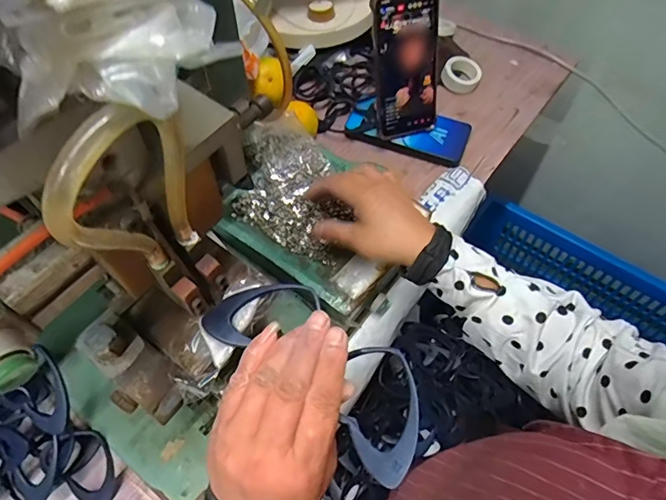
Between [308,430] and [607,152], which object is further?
[607,152]

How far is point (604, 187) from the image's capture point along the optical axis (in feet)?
3.614

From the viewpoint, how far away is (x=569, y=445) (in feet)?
0.925

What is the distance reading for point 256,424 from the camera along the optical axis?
0.811ft

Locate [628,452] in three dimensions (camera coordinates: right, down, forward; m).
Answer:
(0.159, 0.109, 0.250)

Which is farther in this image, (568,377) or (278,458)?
(568,377)

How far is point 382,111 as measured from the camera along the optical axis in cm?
58.2

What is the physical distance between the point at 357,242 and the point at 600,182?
926 mm

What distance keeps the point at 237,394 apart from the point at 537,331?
0.258 meters

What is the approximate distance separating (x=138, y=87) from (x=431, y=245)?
0.301 m

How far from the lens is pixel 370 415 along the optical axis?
53.6 centimetres

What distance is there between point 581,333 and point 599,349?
0.019 metres

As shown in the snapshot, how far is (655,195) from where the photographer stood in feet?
3.457

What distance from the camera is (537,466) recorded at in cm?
27.9

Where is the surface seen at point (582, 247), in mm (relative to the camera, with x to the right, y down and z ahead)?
(513, -5, 953)

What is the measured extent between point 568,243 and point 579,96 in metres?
0.295

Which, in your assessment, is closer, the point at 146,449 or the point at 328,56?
the point at 146,449

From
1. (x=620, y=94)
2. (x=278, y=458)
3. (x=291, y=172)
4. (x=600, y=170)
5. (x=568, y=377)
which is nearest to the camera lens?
(x=278, y=458)

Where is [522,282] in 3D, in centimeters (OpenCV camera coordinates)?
(16.0, 2.7, 39.1)

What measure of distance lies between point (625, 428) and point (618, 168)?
36.31 inches

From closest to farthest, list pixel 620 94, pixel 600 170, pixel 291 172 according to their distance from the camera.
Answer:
pixel 291 172 < pixel 620 94 < pixel 600 170

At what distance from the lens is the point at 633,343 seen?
369mm

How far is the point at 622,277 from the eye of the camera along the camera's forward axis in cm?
91.9
